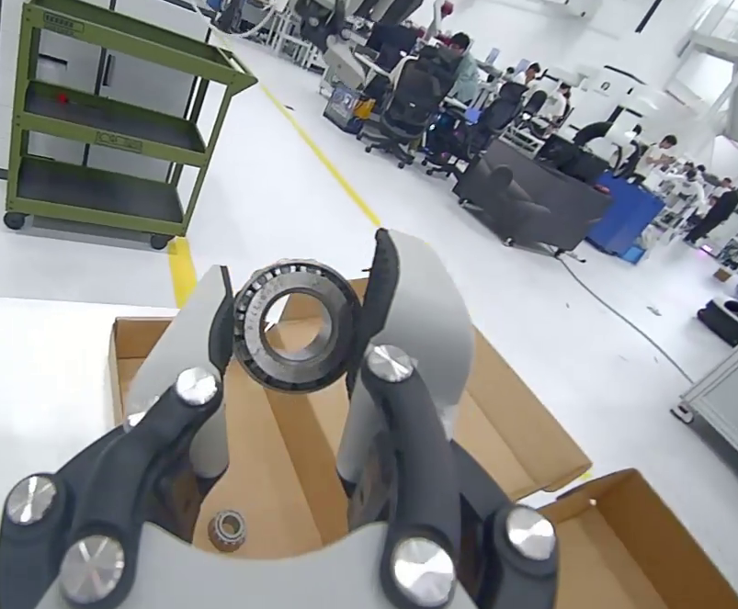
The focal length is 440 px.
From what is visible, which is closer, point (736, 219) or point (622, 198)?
point (622, 198)

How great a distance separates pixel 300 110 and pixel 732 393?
3.32 metres

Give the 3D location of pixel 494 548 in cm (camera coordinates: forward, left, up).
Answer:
(7.2, -1.8, -3.7)

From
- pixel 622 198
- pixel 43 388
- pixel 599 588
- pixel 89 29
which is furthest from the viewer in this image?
pixel 622 198

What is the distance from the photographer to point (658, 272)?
4472 mm

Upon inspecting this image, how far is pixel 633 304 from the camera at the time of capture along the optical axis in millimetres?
3480

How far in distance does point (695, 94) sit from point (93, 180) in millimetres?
6065

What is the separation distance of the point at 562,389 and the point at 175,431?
2293 mm

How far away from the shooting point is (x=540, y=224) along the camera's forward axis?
3083 mm

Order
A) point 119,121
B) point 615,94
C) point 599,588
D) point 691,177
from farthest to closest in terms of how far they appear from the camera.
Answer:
1. point 691,177
2. point 615,94
3. point 119,121
4. point 599,588

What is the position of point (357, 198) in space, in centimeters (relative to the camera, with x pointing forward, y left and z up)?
(267.3, 8.5, 64.2)

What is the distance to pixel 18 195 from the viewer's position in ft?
3.98

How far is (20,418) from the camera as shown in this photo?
1.333 ft

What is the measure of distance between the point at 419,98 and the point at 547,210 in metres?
1.23

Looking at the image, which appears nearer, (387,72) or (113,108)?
(113,108)

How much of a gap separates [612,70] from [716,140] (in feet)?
9.64

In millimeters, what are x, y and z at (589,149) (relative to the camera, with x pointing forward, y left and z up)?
(2980, -1392, 992)

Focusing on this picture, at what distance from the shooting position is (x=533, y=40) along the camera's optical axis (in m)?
5.88

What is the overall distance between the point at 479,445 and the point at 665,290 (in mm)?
4237

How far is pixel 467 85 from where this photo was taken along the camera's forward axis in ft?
12.25

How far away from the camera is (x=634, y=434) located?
85.33 inches

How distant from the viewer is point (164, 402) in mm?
79

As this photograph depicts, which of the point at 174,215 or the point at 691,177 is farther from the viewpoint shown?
the point at 691,177
